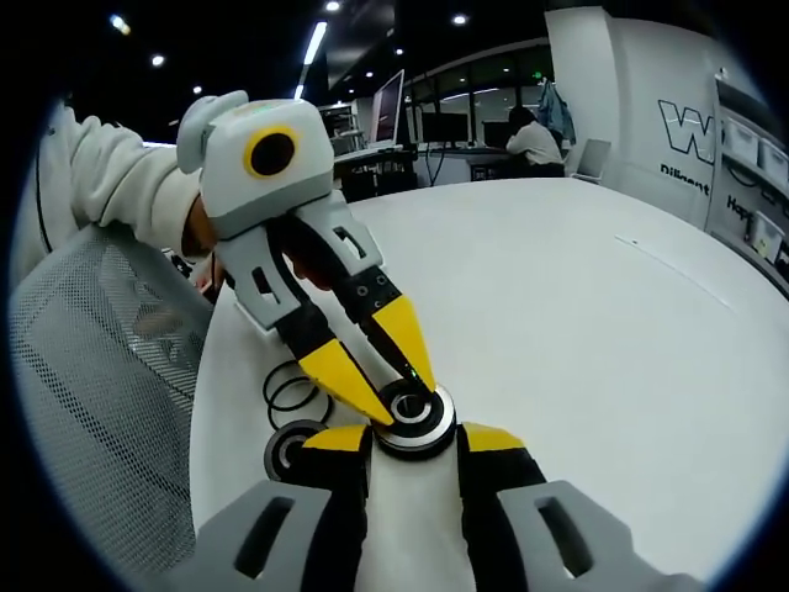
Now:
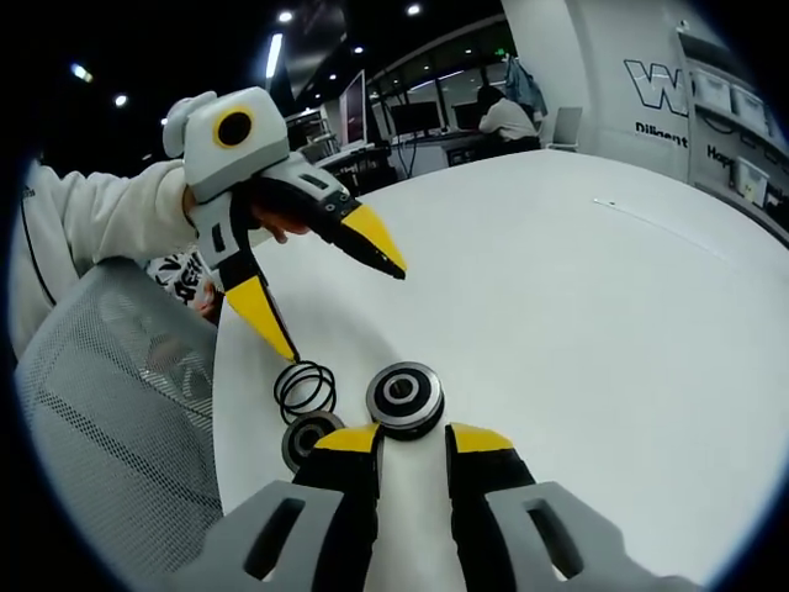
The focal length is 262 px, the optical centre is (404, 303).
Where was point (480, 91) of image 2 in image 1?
[512, 111]
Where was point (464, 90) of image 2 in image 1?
[496, 108]
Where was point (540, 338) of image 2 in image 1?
[557, 372]
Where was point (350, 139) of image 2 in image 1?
[379, 138]
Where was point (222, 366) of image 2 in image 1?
[212, 349]
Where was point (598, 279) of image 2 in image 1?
[618, 318]
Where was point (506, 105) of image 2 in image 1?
[536, 128]
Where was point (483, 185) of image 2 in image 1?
[508, 204]
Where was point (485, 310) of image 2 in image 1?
[503, 334]
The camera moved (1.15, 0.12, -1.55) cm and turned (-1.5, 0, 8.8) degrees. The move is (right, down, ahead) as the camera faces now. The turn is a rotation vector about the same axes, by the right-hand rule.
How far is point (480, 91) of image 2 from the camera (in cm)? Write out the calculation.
In image 1: (512, 111)
Lens distortion: too large to triangulate
Estimated depth ~ 162.0 cm
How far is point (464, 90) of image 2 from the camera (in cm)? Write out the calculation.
In image 1: (496, 108)
Lens distortion: too large to triangulate
Estimated depth ~ 270.3 cm
